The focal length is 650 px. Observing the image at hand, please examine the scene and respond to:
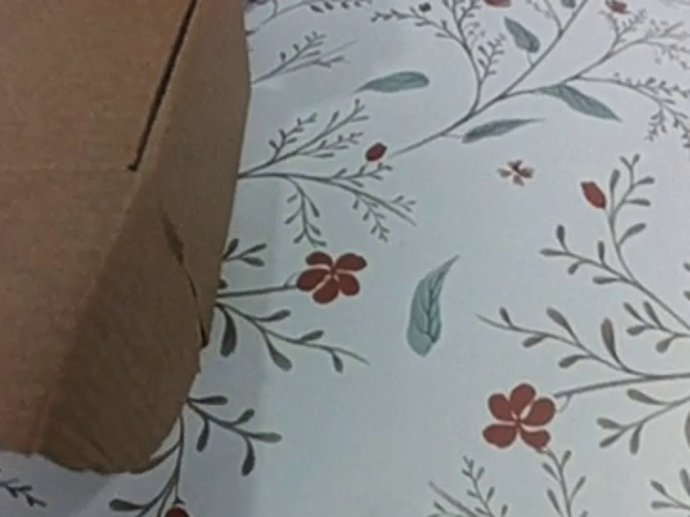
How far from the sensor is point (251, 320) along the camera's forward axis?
169 mm

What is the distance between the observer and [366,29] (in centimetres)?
24.1

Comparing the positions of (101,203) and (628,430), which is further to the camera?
(628,430)

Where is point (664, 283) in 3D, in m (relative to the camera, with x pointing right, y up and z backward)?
(0.094, -0.007, -0.175)

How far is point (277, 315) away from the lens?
0.170m

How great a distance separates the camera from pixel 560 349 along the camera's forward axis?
16.3cm

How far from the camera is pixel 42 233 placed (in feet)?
0.350

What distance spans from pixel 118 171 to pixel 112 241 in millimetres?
17

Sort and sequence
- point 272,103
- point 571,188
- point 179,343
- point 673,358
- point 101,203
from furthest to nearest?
1. point 272,103
2. point 571,188
3. point 673,358
4. point 179,343
5. point 101,203

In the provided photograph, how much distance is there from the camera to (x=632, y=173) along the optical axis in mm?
199

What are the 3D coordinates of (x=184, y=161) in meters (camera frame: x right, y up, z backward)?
(-0.035, 0.021, -0.138)

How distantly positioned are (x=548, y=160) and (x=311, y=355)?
101 mm

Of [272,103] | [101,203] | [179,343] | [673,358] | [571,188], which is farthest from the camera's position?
[272,103]

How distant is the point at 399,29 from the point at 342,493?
0.577ft

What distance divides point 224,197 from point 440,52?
10.8 cm

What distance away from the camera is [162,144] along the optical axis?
0.121m

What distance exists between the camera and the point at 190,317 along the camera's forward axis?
0.146 meters

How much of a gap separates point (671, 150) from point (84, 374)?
0.199 meters

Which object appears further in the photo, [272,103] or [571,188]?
[272,103]

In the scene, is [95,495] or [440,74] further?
[440,74]

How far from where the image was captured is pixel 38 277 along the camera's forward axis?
10.1 centimetres

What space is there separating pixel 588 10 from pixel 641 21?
25 millimetres

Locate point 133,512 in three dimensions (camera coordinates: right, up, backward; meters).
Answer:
(-0.049, -0.060, -0.139)
